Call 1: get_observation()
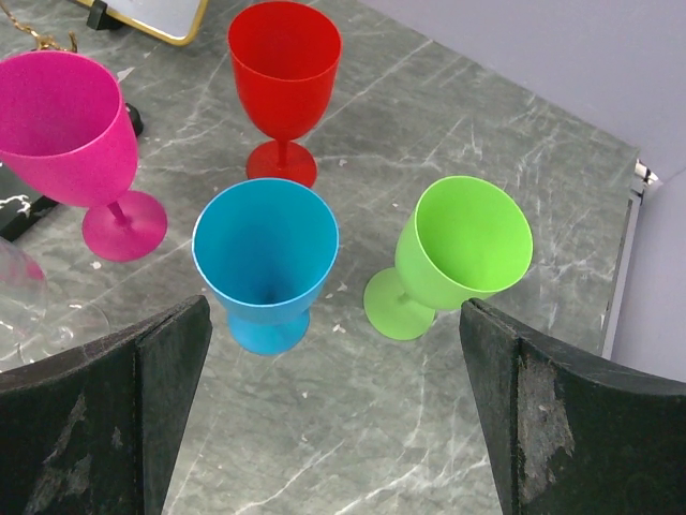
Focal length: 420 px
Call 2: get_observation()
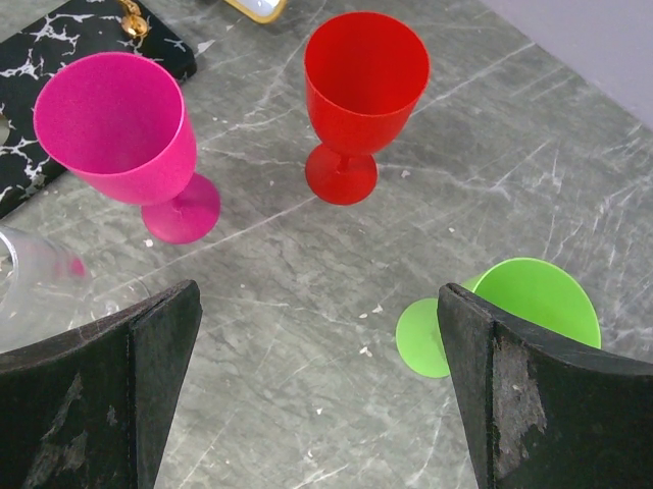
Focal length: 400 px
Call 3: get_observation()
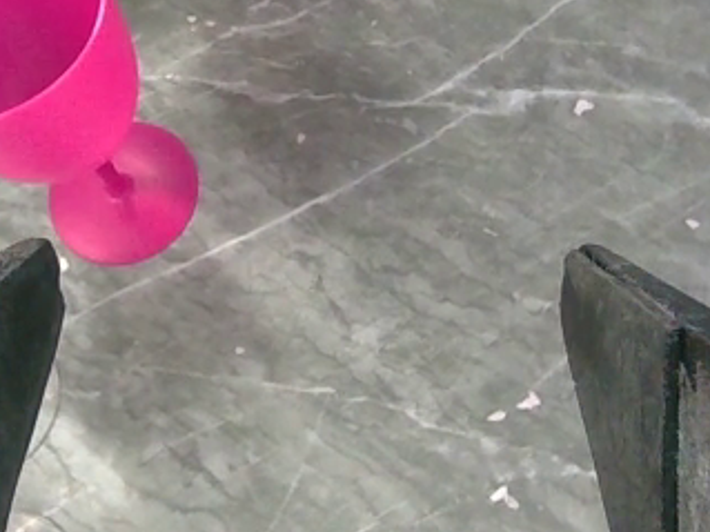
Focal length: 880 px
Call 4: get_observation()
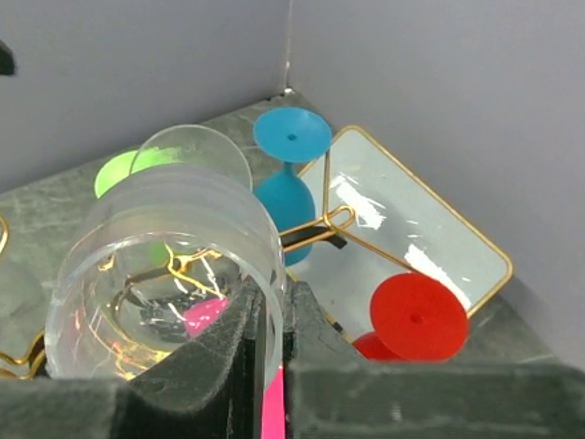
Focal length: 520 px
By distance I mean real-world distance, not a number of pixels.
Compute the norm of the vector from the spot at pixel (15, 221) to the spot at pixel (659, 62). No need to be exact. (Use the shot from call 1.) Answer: The estimated distance from the spot at pixel (659, 62) to the spot at pixel (15, 221) is 69cm.
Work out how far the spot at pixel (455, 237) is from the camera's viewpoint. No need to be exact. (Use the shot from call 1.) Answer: Along the camera's viewing axis, the spot at pixel (455, 237) is 34cm out.
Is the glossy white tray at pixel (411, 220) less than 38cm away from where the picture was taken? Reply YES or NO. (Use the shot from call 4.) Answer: NO
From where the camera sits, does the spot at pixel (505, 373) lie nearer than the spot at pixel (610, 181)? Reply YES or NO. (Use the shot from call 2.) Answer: YES
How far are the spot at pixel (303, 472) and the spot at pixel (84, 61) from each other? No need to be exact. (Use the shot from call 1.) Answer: The spot at pixel (303, 472) and the spot at pixel (84, 61) are 34cm apart.
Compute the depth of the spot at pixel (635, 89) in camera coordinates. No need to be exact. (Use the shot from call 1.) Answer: From the look of it, the spot at pixel (635, 89) is 51cm from the camera.
